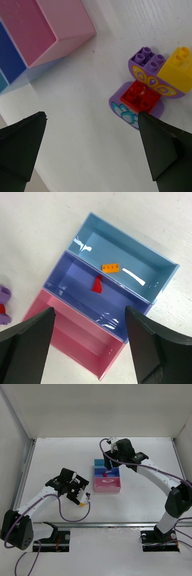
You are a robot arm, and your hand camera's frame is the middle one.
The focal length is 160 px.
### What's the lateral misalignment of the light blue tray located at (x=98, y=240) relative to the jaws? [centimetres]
1.3 cm right

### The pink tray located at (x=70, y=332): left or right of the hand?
left

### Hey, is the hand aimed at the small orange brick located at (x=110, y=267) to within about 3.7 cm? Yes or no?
no

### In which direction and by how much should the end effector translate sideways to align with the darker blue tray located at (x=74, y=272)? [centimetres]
3.7 cm left

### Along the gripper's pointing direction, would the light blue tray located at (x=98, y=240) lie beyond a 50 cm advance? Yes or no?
no

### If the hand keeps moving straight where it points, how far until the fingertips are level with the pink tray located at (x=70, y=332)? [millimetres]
62 mm

